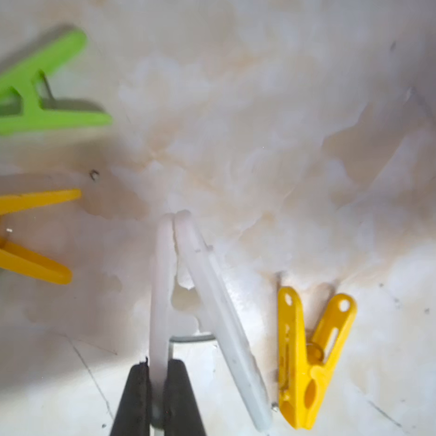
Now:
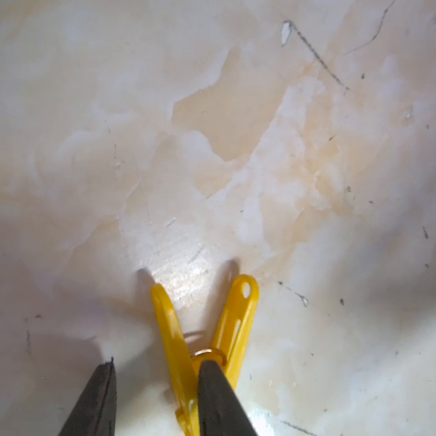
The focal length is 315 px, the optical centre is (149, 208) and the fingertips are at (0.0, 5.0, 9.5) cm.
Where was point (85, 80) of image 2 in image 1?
[270, 114]
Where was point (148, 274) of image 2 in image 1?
[289, 259]
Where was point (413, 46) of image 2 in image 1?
out of view
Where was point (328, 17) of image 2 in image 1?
out of view
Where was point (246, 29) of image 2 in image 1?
[380, 89]
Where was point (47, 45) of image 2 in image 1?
[250, 88]
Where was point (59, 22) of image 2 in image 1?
[260, 73]
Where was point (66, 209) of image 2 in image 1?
[243, 201]
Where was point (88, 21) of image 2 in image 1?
[278, 75]
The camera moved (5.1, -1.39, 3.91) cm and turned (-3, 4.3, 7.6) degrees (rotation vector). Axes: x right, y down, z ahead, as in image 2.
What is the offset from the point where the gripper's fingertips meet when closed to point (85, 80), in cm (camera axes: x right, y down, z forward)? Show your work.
Same point in image 1: (270, 114)
Lens distortion: small
Corrected for the turn = (270, 114) rotated by (3, -4.3, -7.6) degrees = (231, 85)
Disparity in x = 231 - 85 = 146 px
Pixels from centre = 231 - 149 = 82 px
Depth = (focal length * move right - pixels from centre * move ahead) / disparity = (315 * 5.1 - 82 * 3.91) / 146 = (1606.5 - 320.62) / 146 = 1285.88 / 146 = 8.8 cm
Right of the camera ~ -1.8 cm
Down from the camera ~ -3.4 cm
From the fingertips = (right, down, depth) - fingertips = (-1.8, -3.4, 8.8) - (0.0, 5.0, 9.5) = (-1.8, -8.4, -0.7) cm
Would closing now pinch that exact spot? no
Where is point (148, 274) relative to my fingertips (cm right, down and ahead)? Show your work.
Same point in image 1: (289, 259)
Lens distortion: small
Corrected for the turn = (289, 259) rotated by (3, -4.3, -7.6) degrees = (265, 224)
Disparity in x = 265 - 148 = 117 px
Pixels from centre = 265 - 149 = 116 px
Depth = (focal length * move right - pixels from centre * move ahead) / disparity = (315 * 5.1 - 116 * 3.91) / 117 = (1606.5 - 453.56) / 117 = 1152.94 / 117 = 9.9 cm
Right of the camera = (x - centre x) * depth / focal length = (148 - 149) * 9.9 / 315 = 0.0 cm
Down from the camera = (y - centre y) * depth / focal length = (274 - 208) * 9.9 / 315 = 2.1 cm
From the fingertips = (right, down, depth) - fingertips = (0.0, 2.1, 9.9) - (0.0, 5.0, 9.5) = (0.0, -2.9, 0.4) cm
Would closing now pinch that exact spot? no
